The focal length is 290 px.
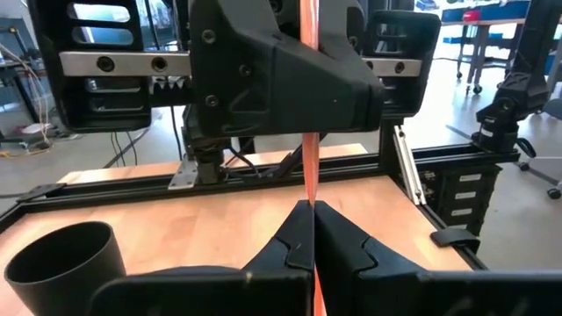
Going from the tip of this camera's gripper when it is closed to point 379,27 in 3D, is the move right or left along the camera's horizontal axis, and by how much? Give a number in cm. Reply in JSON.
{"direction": "right", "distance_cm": 4.3}

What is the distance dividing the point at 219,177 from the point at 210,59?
18.81 inches

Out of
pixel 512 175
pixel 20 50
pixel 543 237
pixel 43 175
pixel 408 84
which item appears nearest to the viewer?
pixel 408 84

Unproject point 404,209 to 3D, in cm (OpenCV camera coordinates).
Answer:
(20.1, 8.0, 47.0)

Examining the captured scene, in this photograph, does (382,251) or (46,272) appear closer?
(382,251)

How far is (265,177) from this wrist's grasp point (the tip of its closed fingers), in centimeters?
45.8

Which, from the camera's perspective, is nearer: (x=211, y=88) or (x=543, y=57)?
(x=211, y=88)

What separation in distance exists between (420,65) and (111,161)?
3205 millimetres

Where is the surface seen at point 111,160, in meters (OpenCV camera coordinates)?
(-1.795, -0.008, 2.953)

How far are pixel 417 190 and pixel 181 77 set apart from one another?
463mm

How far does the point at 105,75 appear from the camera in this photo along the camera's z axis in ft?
0.397

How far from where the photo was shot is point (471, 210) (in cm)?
61.4

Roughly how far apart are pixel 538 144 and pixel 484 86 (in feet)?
5.504

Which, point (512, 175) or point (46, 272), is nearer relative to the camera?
point (46, 272)

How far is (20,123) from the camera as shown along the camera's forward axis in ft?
12.648

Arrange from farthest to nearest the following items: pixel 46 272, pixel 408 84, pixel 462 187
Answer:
1. pixel 462 187
2. pixel 46 272
3. pixel 408 84

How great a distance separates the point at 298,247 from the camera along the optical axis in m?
0.069

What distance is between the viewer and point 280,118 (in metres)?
0.089

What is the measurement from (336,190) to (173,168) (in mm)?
385

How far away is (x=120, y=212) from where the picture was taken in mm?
524

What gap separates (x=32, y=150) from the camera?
3.454 m

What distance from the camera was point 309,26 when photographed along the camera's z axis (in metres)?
0.099

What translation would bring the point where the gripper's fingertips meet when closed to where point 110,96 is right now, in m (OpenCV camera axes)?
(-0.090, -0.049, 0.021)

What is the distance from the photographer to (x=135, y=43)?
0.124m

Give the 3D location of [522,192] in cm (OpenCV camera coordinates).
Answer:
(158.4, 21.1, 186.5)

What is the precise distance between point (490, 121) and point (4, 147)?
16.345 feet

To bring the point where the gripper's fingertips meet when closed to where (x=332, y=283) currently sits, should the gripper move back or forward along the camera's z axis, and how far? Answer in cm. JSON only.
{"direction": "back", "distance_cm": 3.4}
